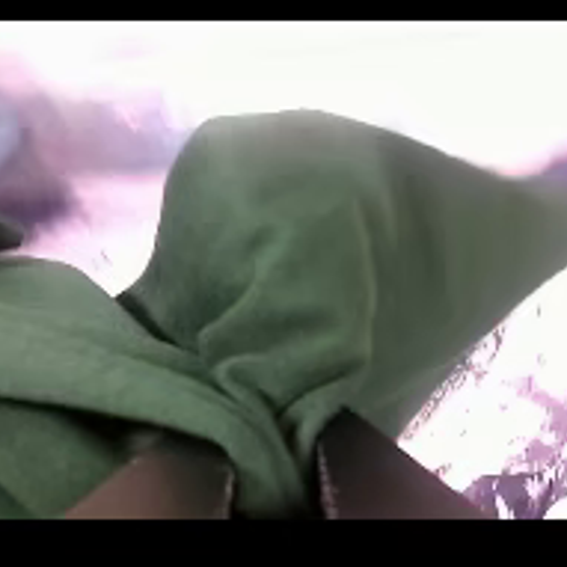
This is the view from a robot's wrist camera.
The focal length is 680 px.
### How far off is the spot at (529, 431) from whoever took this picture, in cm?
about 60.7 cm

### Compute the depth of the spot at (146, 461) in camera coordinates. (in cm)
about 11.2 cm

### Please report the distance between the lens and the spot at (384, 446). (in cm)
about 12.3 cm

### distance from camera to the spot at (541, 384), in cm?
about 63.0 cm

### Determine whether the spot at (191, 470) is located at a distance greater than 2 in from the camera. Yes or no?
yes

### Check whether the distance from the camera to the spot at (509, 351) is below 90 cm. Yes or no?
yes

